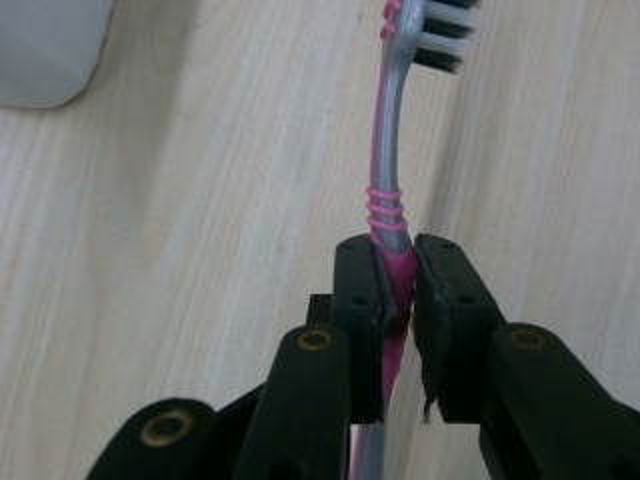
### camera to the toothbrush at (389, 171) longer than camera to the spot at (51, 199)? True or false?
False

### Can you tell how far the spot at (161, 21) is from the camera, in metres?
Approx. 0.175 metres

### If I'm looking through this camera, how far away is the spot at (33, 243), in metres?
Approx. 0.174 metres

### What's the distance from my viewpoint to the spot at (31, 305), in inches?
Approx. 6.7 inches

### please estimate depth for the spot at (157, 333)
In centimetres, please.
Approx. 16.2 centimetres

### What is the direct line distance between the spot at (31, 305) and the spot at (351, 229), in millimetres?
Approx. 123 millimetres

